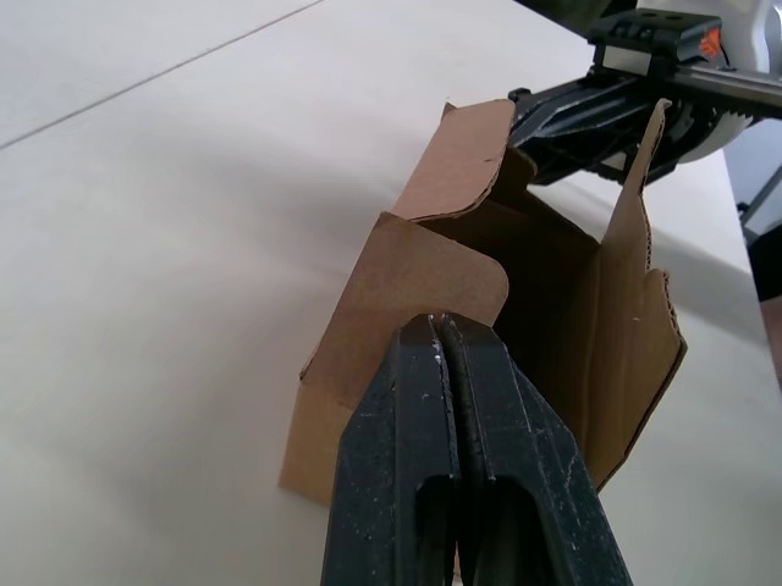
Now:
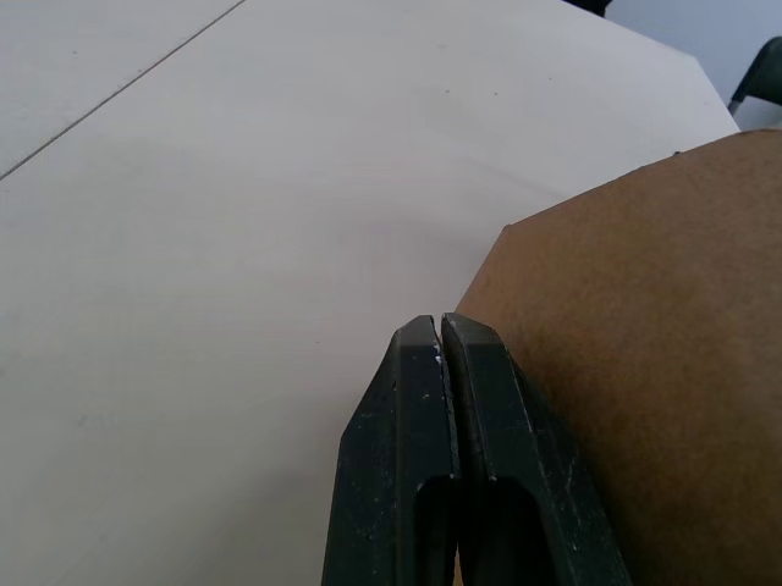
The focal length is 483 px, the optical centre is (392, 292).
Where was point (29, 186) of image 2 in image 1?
[120, 113]
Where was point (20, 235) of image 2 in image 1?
[108, 140]
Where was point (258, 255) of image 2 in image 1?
[260, 178]
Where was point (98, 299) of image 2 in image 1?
[149, 184]
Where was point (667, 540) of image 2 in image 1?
on the gripper
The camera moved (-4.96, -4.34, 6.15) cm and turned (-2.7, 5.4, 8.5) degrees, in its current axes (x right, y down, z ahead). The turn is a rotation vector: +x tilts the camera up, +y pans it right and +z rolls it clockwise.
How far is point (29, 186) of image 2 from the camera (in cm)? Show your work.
Same point in image 1: (120, 113)
Lens distortion: small
With the camera's turn undone = (120, 113) rotated by (2.7, -5.4, -8.5) degrees = (23, 124)
Parallax in y = 124 - 186 = -62 px
Pixels from centre = 124 - 292 = -168 px
Depth = (focal length × move down - pixels from centre × move ahead) / parallax = (483 × (-4.34) - (-168) × 6.15) / (-62) = (-2096.22 - (-1033.2)) / (-62) = -1063.02 / (-62) = 17.1 cm
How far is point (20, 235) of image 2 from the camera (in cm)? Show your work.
Same point in image 1: (108, 140)
Lens distortion: small
With the camera's turn undone = (108, 140) rotated by (2.7, -5.4, -8.5) degrees = (15, 155)
Parallax in y = 155 - 235 = -80 px
Pixels from centre = 155 - 292 = -137 px
Depth = (focal length × move down - pixels from centre × move ahead) / parallax = (483 × (-4.34) - (-137) × 6.15) / (-80) = (-2096.22 - (-842.55)) / (-80) = -1253.67 / (-80) = 15.7 cm
